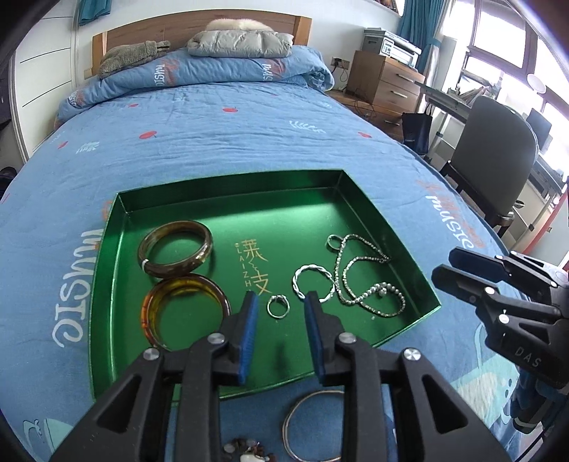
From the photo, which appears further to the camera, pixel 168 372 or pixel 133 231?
pixel 133 231

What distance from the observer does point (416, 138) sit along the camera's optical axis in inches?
50.17

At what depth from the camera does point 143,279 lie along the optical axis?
0.571ft

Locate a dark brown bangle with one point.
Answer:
(176, 248)

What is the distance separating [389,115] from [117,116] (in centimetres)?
174.2

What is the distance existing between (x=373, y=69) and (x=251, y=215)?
1688 millimetres

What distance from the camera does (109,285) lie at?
0.501ft

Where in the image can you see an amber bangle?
(185,313)

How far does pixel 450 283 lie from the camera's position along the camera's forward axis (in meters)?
0.114

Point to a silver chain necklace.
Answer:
(356, 257)

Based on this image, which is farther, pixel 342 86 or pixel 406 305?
pixel 342 86

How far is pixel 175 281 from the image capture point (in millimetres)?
166

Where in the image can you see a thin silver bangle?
(313, 426)

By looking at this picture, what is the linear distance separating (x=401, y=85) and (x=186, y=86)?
4.913ft

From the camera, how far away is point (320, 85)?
3.333 feet

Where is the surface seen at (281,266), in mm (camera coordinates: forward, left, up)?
(207, 0, -26)

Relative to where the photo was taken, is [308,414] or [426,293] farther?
[426,293]

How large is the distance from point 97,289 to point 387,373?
0.203 m

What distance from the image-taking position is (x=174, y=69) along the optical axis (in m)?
0.710

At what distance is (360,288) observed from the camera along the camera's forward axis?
0.666 feet

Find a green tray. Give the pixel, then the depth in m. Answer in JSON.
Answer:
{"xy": [106, 284], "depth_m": 0.148}

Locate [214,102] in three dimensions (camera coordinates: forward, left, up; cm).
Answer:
(57.4, 21.4, 43.7)

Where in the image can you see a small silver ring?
(278, 306)
